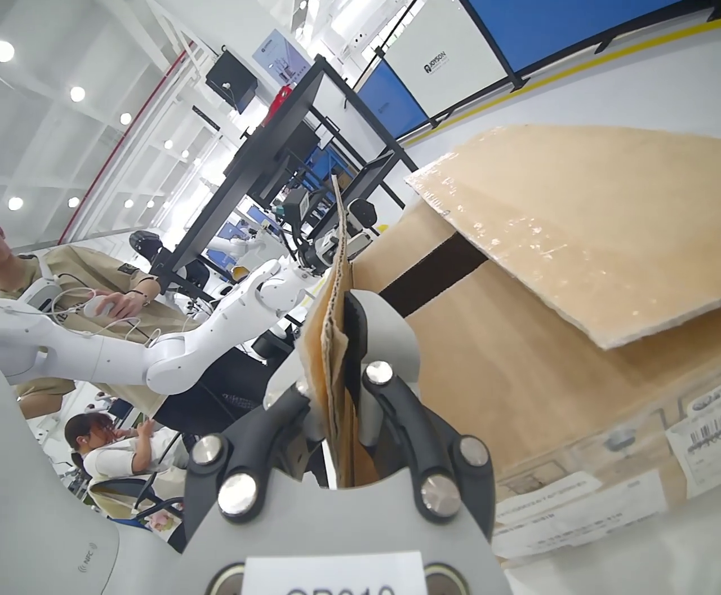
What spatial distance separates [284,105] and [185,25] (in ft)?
11.488

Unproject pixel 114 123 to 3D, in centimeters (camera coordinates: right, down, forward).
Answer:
(-390.8, -288.1, 416.6)

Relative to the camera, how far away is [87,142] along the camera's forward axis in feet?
13.171

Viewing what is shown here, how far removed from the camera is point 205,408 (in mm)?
863

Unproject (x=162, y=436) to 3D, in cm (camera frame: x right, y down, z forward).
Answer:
(-81.3, 59.1, 115.2)

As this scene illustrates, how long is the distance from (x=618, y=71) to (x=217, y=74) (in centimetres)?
355.4

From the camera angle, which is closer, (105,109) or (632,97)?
(632,97)

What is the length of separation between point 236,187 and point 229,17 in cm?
337.7

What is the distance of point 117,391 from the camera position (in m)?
0.771

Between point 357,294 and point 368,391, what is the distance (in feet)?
0.152

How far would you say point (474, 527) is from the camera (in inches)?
2.07

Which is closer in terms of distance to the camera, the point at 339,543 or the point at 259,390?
the point at 339,543

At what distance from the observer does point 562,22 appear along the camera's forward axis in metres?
1.641

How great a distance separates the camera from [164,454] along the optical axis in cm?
108.8

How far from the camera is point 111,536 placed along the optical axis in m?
0.349

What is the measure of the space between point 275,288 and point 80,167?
6019 millimetres

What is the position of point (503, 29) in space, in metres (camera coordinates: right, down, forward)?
(1.202, -2.142, 1.950)

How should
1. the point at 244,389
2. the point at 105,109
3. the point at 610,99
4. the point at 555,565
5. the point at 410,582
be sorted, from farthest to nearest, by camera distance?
the point at 105,109, the point at 610,99, the point at 244,389, the point at 555,565, the point at 410,582

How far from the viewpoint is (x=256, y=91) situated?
121.13 inches

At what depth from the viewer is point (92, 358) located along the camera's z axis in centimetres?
47.7

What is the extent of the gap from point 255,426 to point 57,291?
1062 millimetres

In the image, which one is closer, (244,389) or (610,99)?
(244,389)

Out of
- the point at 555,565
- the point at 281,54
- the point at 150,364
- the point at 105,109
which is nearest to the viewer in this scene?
the point at 555,565
